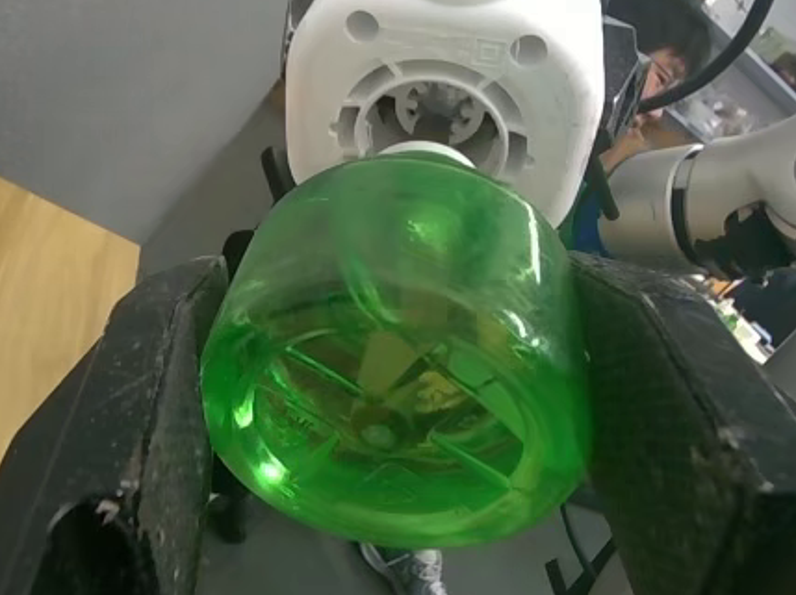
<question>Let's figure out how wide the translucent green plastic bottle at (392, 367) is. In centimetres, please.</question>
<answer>4.2</answer>
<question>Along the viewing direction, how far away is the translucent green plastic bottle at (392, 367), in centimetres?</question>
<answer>7.9</answer>
